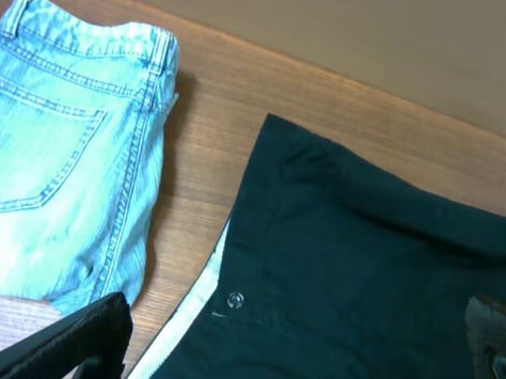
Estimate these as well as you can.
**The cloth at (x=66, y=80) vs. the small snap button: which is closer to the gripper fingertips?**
small snap button

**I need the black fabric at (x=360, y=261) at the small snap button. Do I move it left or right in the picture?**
left

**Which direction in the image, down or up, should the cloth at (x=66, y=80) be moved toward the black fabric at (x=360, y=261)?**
down

